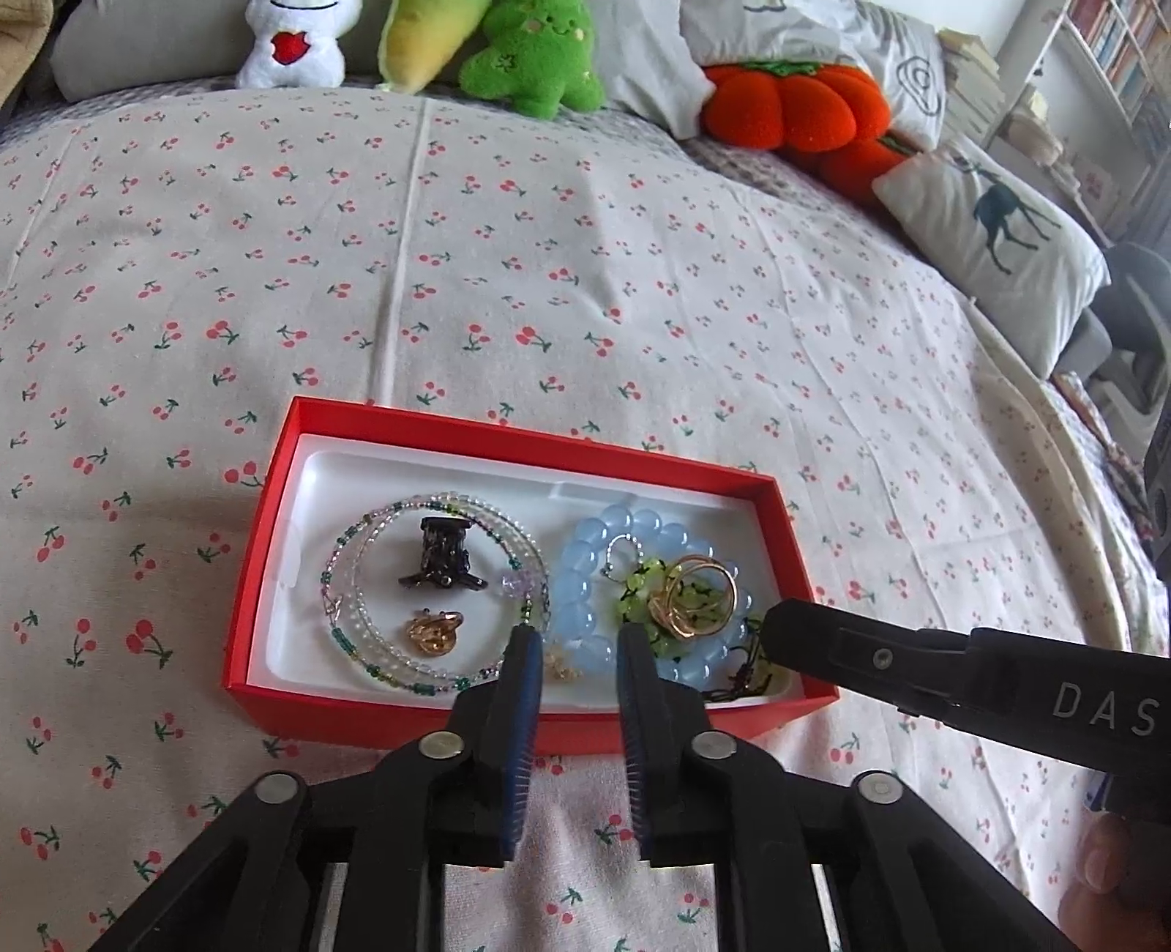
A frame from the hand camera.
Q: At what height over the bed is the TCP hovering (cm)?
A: Approximately 6.0 centimetres.
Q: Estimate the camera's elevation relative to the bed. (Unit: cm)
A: Approximately 18.1 centimetres.
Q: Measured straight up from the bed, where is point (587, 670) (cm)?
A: Approximately 3.3 centimetres.
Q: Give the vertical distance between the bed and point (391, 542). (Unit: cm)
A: Approximately 3.3 centimetres.
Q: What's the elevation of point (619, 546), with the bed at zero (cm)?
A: Approximately 3.3 centimetres.
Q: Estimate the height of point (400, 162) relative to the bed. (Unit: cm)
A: Approximately 2.1 centimetres.
